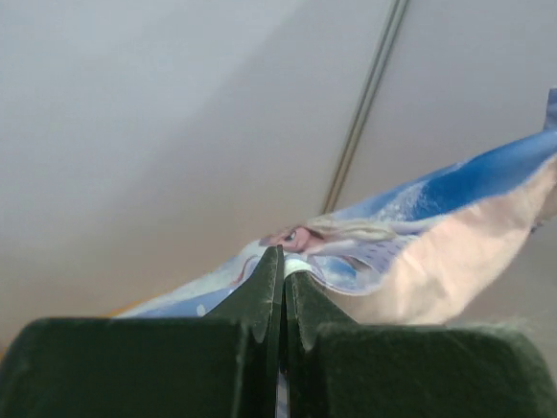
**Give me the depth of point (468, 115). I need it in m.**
About 0.774 meters from the camera.

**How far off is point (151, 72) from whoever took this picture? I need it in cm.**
I'd say 57.9 centimeters.

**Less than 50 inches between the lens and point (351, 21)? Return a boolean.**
True

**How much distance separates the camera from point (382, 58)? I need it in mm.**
About 890 millimeters.

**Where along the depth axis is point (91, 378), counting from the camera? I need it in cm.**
Roughly 3.1 centimeters.

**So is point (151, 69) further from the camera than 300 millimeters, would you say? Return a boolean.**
True

